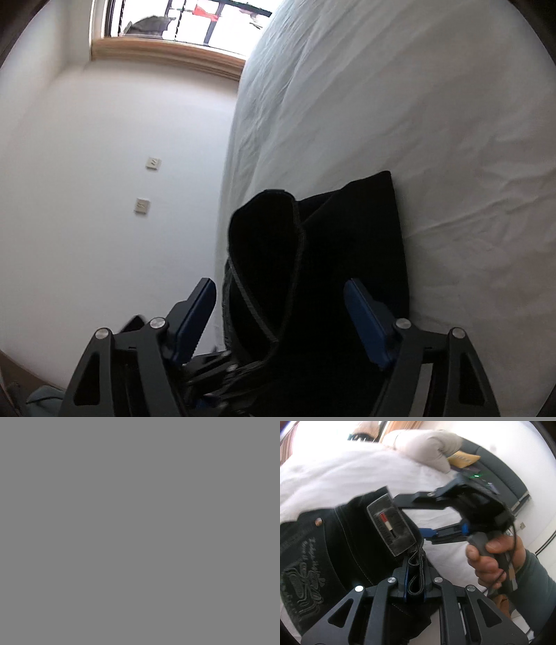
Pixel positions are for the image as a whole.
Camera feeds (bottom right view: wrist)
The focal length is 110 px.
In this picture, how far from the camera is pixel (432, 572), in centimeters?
9
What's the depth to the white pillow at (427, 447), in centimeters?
71
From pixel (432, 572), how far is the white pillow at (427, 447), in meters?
1.01
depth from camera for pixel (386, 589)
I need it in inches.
3
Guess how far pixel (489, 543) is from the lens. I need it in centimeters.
11
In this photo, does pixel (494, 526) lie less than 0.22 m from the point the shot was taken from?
yes
